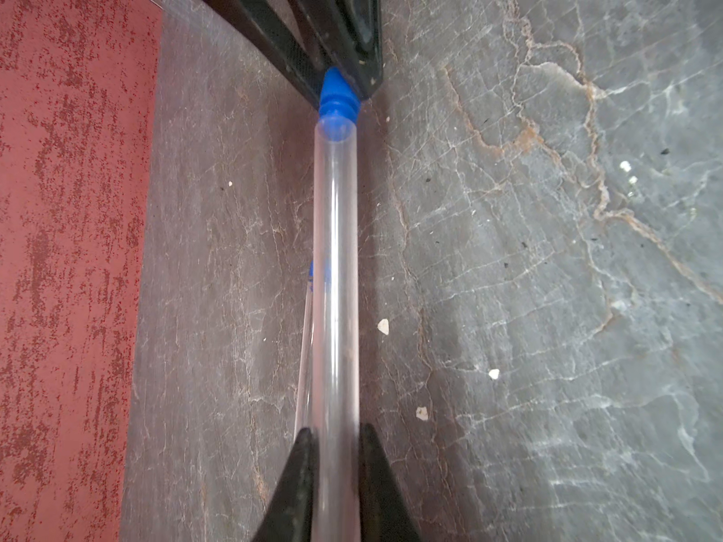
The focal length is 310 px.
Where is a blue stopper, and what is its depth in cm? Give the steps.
Pixel: (340, 102)
Edge pixels: (321, 91), (357, 97)
Size in pixels = √((357 - 321)² + (97 - 91)²) = 36 px
True size ≈ 1.3 cm
Depth = focal length × true size / size in pixels = 310 × 1.3 / 36 = 11.2 cm
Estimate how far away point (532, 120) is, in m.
0.145
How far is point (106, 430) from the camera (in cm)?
46.9
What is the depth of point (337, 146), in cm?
10.5
